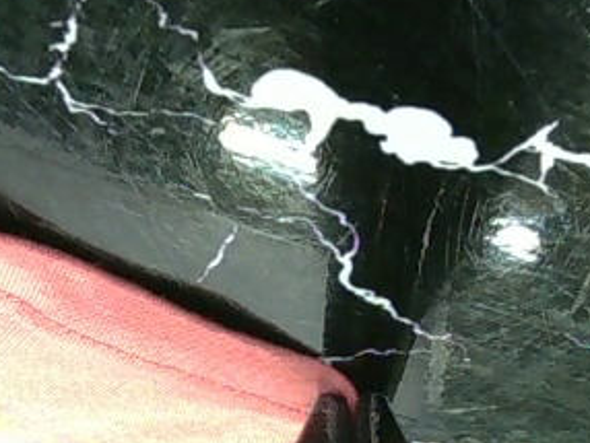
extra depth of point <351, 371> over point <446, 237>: 2.7 centimetres
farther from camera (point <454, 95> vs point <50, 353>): Point <50, 353>
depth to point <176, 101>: 10.3 centimetres
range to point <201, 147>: 10.8 centimetres
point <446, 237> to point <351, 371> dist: 3.8 centimetres
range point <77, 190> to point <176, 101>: 2.4 centimetres
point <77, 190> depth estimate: 11.7 centimetres
